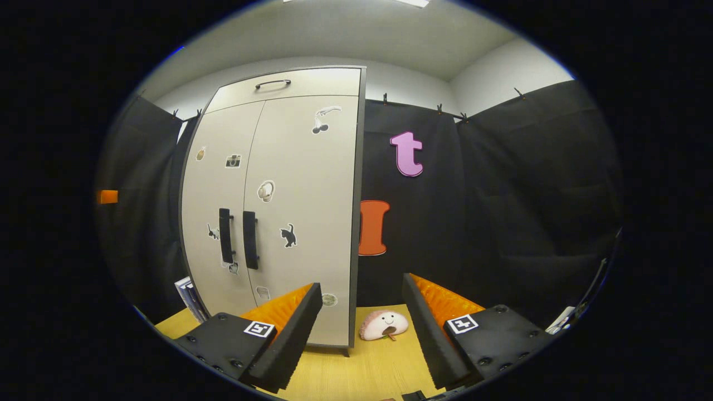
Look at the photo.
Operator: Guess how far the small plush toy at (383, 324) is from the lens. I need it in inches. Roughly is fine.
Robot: 24 in
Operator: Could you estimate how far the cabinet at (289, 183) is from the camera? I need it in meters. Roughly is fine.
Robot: 0.39 m
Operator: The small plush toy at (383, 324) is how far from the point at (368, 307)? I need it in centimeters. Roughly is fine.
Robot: 33 cm
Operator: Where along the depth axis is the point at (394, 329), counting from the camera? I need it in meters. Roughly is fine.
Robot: 0.61 m
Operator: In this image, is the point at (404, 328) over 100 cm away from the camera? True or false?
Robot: False
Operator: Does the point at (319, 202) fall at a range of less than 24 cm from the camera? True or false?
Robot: False
